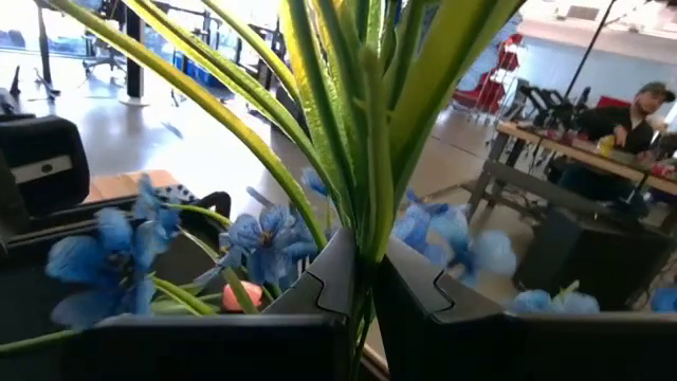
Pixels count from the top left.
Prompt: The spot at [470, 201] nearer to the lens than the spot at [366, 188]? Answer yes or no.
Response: No

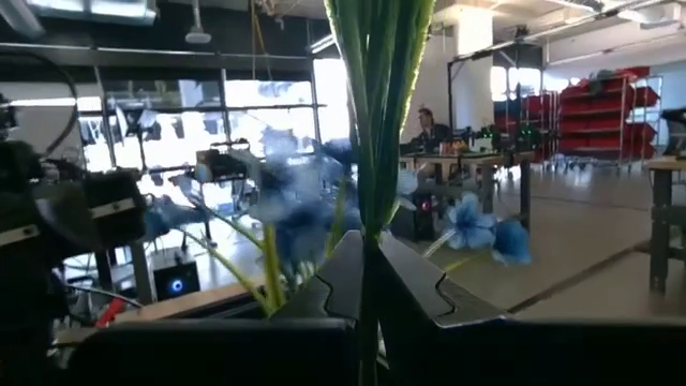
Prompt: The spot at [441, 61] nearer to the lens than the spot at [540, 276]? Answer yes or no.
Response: No

